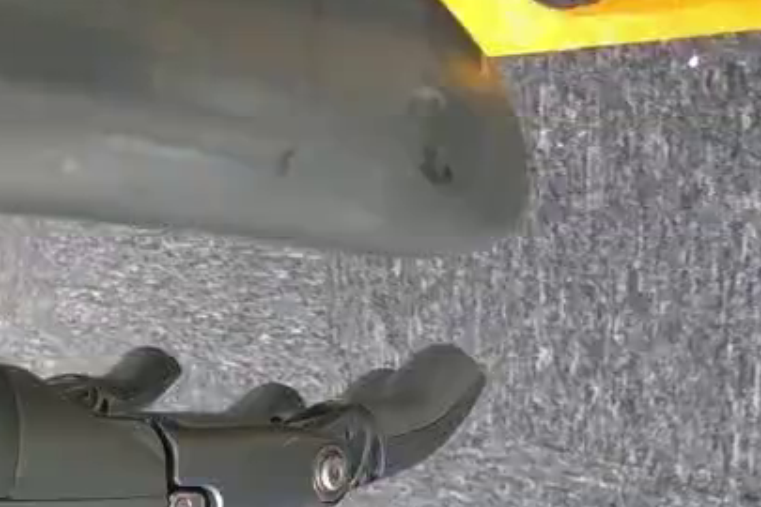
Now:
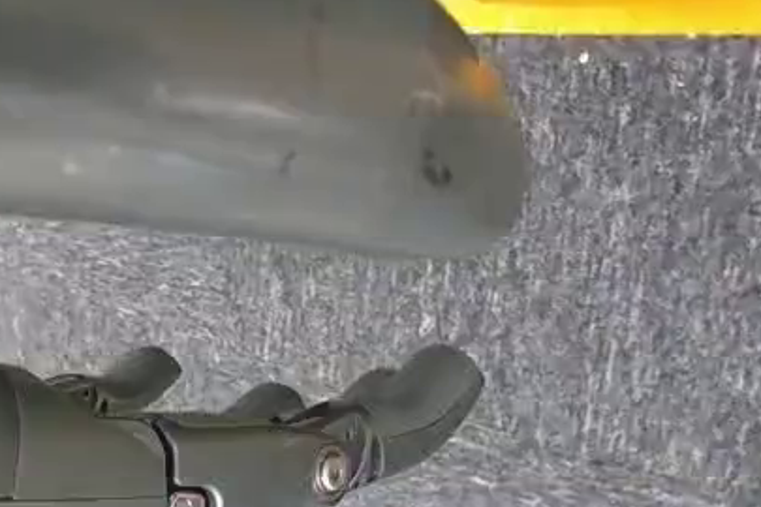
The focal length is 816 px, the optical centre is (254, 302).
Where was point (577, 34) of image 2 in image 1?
[685, 37]
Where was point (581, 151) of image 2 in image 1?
[700, 159]
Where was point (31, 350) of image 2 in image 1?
hidden
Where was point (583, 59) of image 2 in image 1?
[693, 62]
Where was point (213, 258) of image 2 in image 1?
[313, 303]
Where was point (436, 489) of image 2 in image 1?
out of view
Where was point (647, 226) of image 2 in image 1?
out of view
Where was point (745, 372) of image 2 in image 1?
out of view
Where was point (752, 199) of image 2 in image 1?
out of view
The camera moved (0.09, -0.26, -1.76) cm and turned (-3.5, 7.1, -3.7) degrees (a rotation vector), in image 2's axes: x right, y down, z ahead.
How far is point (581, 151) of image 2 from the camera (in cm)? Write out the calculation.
Same point in image 1: (700, 159)
Lens distortion: small
With the camera's turn undone = (700, 159) rotated by (3.5, -7.1, 3.7) degrees = (590, 142)
Shift in x = 590 - 581 = 9 px, too small to triangulate
Estimated depth ≈ 63.1 cm
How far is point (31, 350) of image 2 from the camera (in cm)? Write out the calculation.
Same point in image 1: hidden, so can't triangulate
Estimated depth ≈ 109.9 cm
